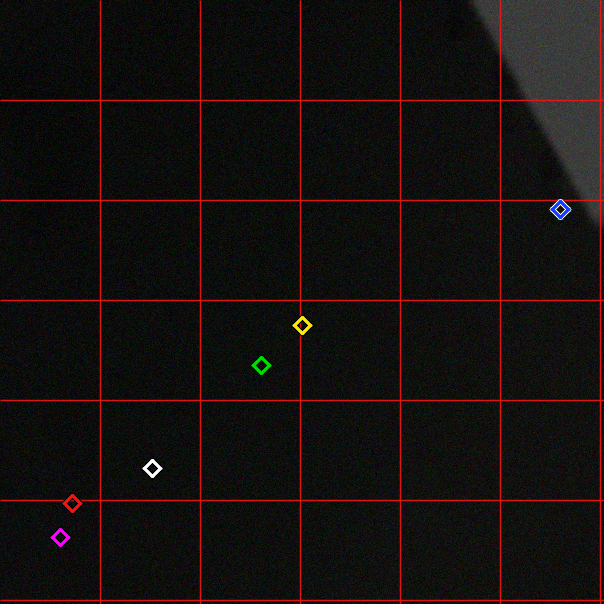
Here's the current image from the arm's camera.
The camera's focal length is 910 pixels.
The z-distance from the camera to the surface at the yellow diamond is 0.175 m.
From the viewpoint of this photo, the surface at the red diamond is 0.171 m away.
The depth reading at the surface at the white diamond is 0.173 m.
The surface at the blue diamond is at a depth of 0.181 m.
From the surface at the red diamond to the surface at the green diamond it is 0.039 m.
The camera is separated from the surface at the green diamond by 0.174 m.
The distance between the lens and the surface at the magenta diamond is 0.171 m.
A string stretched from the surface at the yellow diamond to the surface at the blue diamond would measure 0.052 m.
